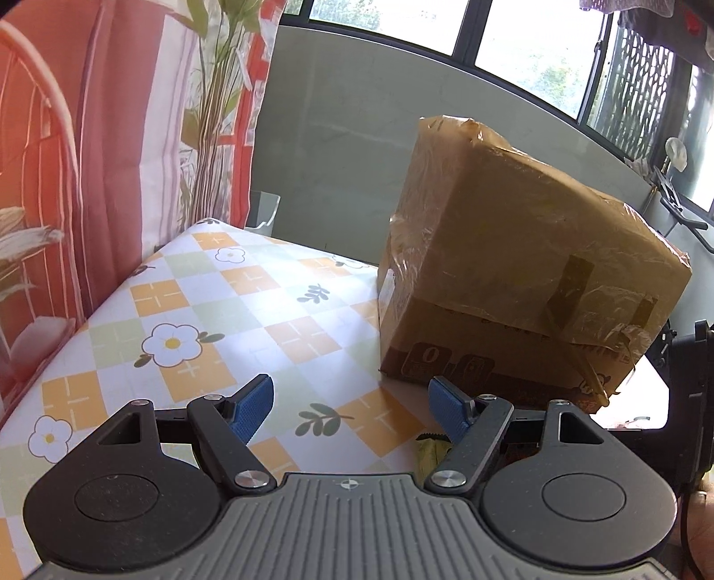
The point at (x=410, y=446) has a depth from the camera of 24.5 centimeters.
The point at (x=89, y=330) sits 24.0 centimeters from the camera.
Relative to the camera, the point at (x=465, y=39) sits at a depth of 109.2 centimeters.
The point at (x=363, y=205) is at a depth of 141.5 centimeters.
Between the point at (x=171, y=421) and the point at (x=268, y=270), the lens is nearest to the point at (x=171, y=421).
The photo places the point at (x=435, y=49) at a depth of 114.0 centimeters.
